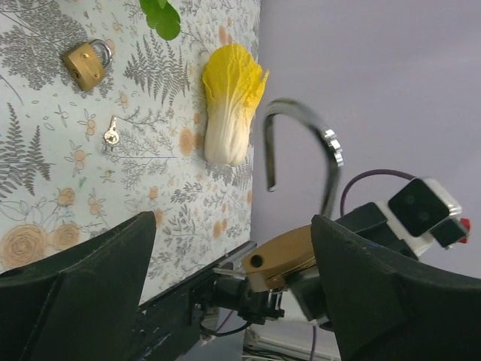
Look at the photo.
How much space is there between your fingertips and the brass padlock?
Answer:
9.4 inches
Along the gripper's forward direction, how far do the fingertips have left to the key at pixel 110,135?
Answer:
6.8 inches
Find the left/right offset of the key at pixel 110,135 relative to the tips of the gripper.
Answer:
left 5.5 inches
